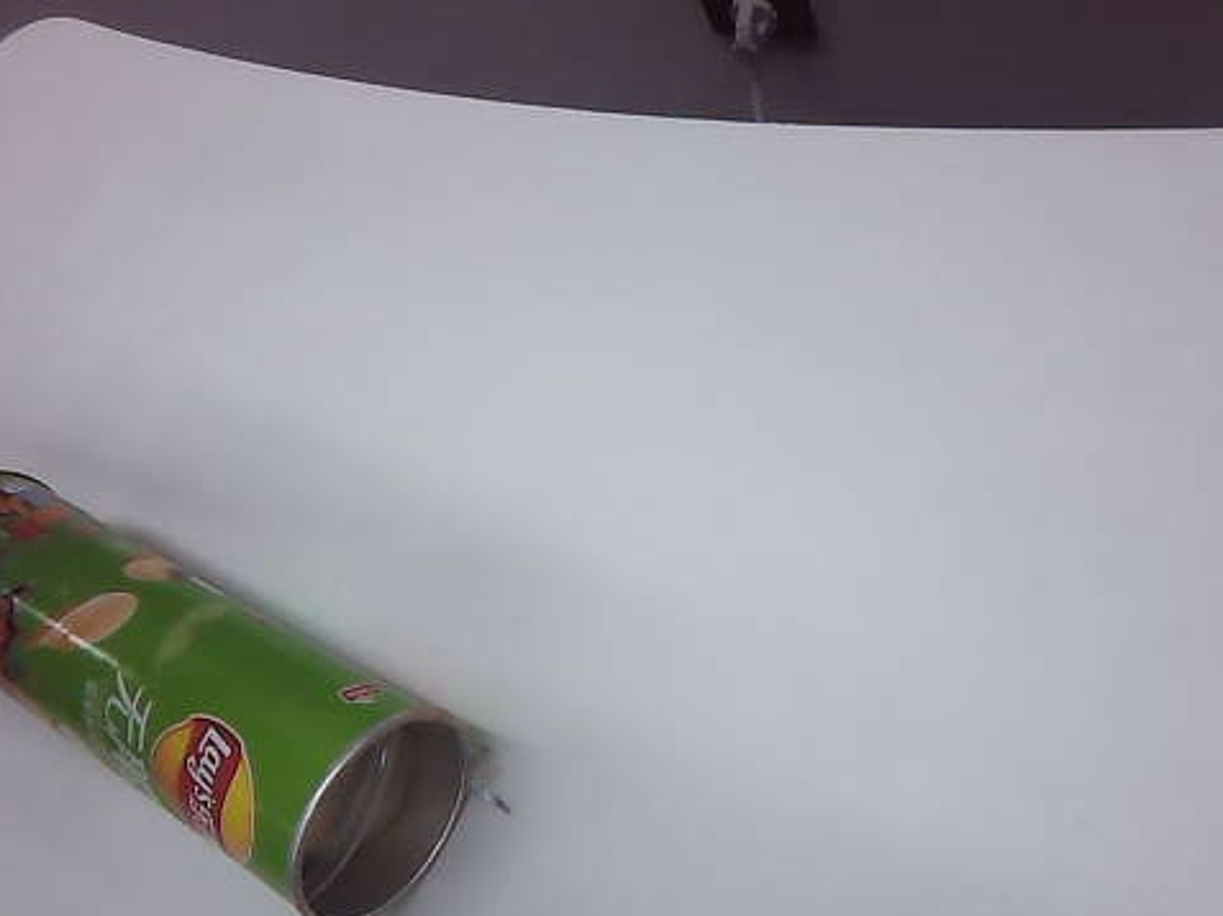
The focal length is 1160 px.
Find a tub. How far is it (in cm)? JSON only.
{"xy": [160, 696], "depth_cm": 33.2}
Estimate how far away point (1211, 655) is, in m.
0.316
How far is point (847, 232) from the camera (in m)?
0.397
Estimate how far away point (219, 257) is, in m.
0.493
